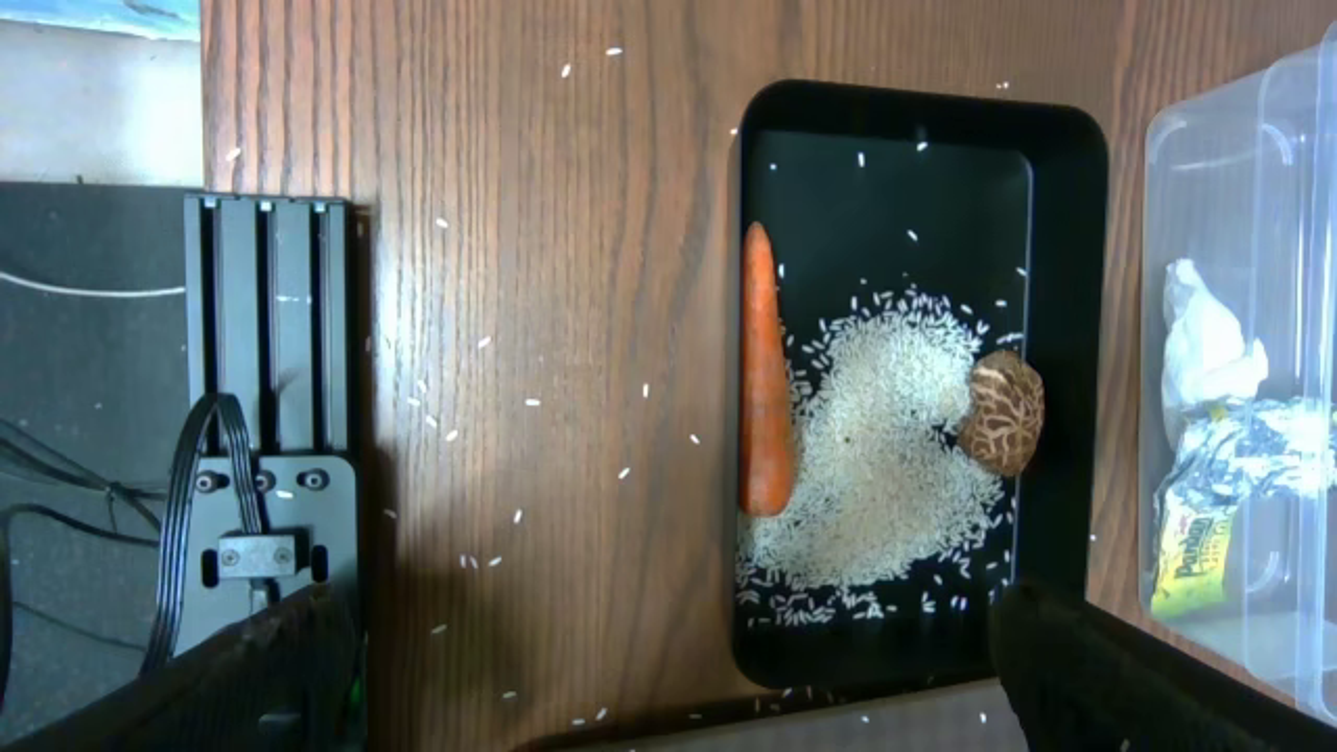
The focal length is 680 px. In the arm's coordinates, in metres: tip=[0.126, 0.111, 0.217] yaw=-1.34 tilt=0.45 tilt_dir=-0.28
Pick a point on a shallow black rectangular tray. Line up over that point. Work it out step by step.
Shallow black rectangular tray: at (982, 174)
Spot straight below the gripper: (559, 415)
Offset right in the image ~ 0.214 m
Offset up in the image ~ 0.123 m
Image right, in the arm's axes = (cos(yaw), sin(yaw)) = (cos(-1.34), sin(-1.34)) = (0.229, -0.973)
Image up, in the arm's axes = (-sin(yaw), cos(yaw)) = (0.973, 0.229)
Move = offset right * image right + offset up * image up = 0.214 * (0.229, -0.973) + 0.123 * (0.973, 0.229) = (0.169, -0.180) m
New position = tip + move = (0.126, 0.111) + (0.169, -0.180) = (0.295, -0.069) m
Length of the move = sqrt(0.169**2 + (-0.180)**2) = 0.247 m
Lined up before moving (within 0.02 m)? 0.247 >= 0.02, so no
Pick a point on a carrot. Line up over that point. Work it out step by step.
Carrot: at (767, 431)
Spot straight below the gripper: (559, 415)
Offset right in the image ~ 0.092 m
Offset up in the image ~ -0.004 m
Image right, in the arm's axes = (cos(yaw), sin(yaw)) = (cos(-1.34), sin(-1.34)) = (0.229, -0.973)
Image up, in the arm's axes = (-sin(yaw), cos(yaw)) = (0.973, 0.229)
Move = offset right * image right + offset up * image up = 0.092 * (0.229, -0.973) + (-0.004) * (0.973, 0.229) = (0.017, -0.090) m
New position = tip + move = (0.126, 0.111) + (0.017, -0.090) = (0.143, 0.021) m
Length of the move = sqrt(0.017**2 + (-0.090)**2) = 0.092 m
Lined up before moving (within 0.02 m)? 0.092 >= 0.02, so no
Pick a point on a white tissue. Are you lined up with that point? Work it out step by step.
White tissue: at (1214, 372)
Spot straight below the gripper: (559, 415)
Offset right in the image ~ 0.346 m
Offset up in the image ~ 0.022 m
Image right, in the arm's axes = (cos(yaw), sin(yaw)) = (cos(-1.34), sin(-1.34)) = (0.229, -0.973)
Image up, in the arm's axes = (-sin(yaw), cos(yaw)) = (0.973, 0.229)
Move = offset right * image right + offset up * image up = 0.346 * (0.229, -0.973) + 0.022 * (0.973, 0.229) = (0.101, -0.332) m
New position = tip + move = (0.126, 0.111) + (0.101, -0.332) = (0.227, -0.221) m
Length of the move = sqrt(0.101**2 + (-0.332)**2) = 0.347 m
Lined up (within 0.02 m)? 0.347 >= 0.02, so no
